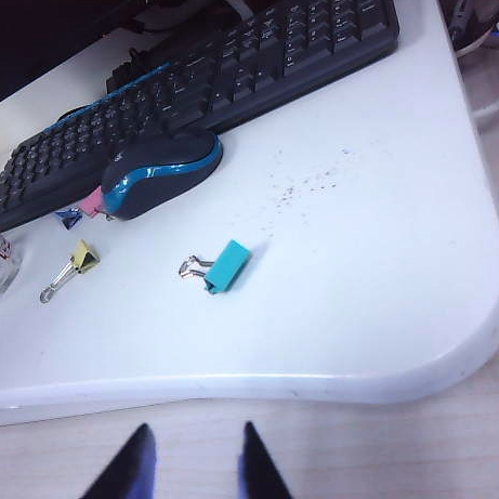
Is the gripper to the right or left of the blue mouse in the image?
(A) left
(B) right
B
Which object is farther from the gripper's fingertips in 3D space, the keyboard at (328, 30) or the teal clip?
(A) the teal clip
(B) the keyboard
B
